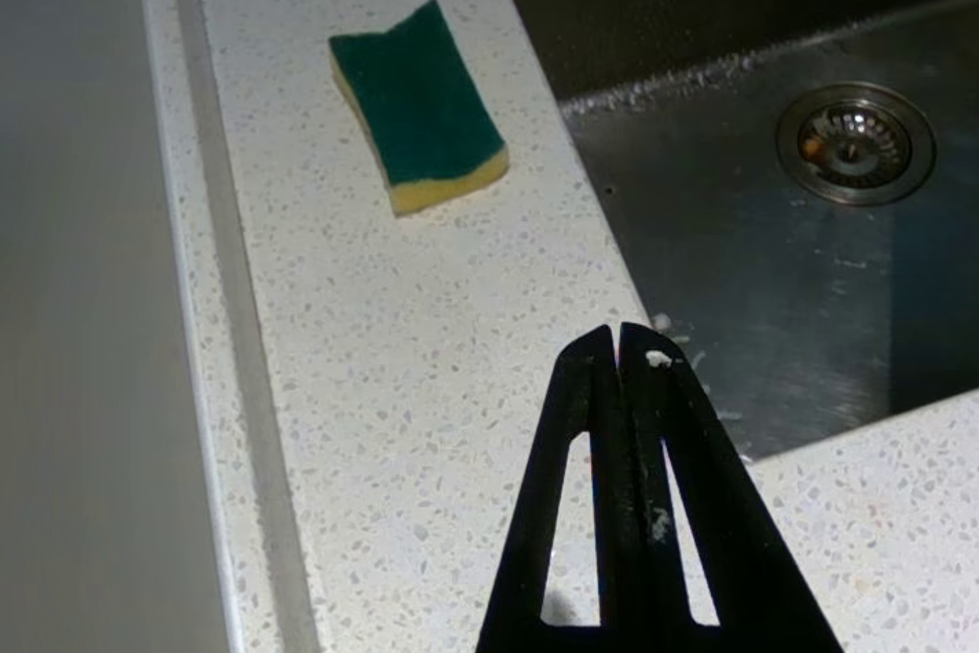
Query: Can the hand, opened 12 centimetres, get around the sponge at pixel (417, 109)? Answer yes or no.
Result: yes
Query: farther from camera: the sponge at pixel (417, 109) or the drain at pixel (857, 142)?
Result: the drain
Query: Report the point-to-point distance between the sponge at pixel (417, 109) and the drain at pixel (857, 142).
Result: 40.7 centimetres
